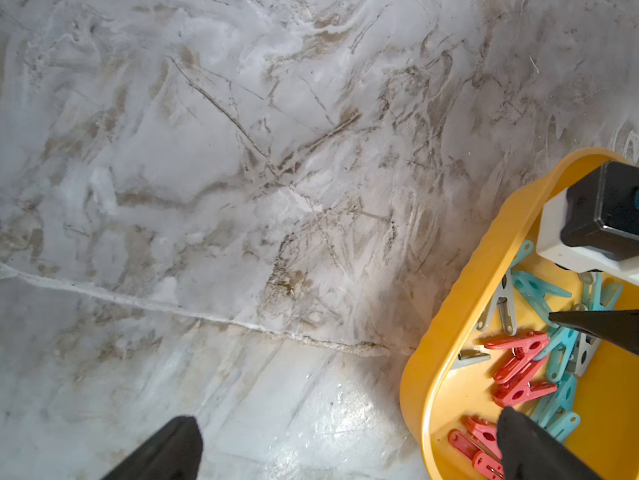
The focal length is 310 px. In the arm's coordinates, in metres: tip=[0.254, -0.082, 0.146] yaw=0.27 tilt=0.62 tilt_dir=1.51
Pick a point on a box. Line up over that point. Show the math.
Box: at (453, 311)
Going straight down, the gripper lands at: (308, 347)
Error right in the image ≈ 0.093 m
Error up in the image ≈ 0.024 m
Image right, in the arm's axes = (cos(yaw), sin(yaw)) = (cos(0.27), sin(0.27)) = (0.964, 0.267)
Image up, in the arm's axes = (-sin(yaw), cos(yaw)) = (-0.267, 0.964)
Move = error right * image right + error up * image up = 0.093 * (0.964, 0.267) + 0.024 * (-0.267, 0.964) = (0.083, 0.048) m
Target = tip + move = (0.254, -0.082) + (0.083, 0.048) = (0.337, -0.034) m
Distance to move = sqrt(0.083^2 + 0.048^2) = 0.096 m
Lined up to begin with (within 0.02 m)? 0.096 >= 0.02, so no
